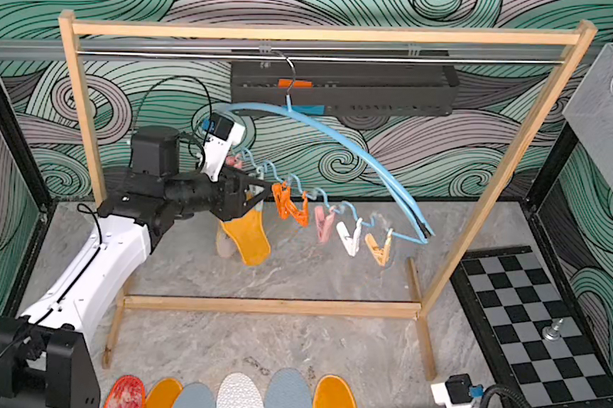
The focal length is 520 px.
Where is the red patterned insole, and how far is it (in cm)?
(122, 406), 90.6 cm
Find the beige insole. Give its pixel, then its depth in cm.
(226, 245), 99.5 cm
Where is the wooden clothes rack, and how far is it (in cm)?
(422, 313), 100.4 cm
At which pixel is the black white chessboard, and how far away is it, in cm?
(540, 347), 94.1 cm
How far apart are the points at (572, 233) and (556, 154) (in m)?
0.18
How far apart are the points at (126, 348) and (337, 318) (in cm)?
41.5
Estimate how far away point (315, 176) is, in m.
1.23
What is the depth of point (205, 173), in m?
0.76
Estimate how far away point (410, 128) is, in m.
1.14
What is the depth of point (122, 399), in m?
0.91
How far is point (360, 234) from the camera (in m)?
0.71
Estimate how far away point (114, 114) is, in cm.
110.7
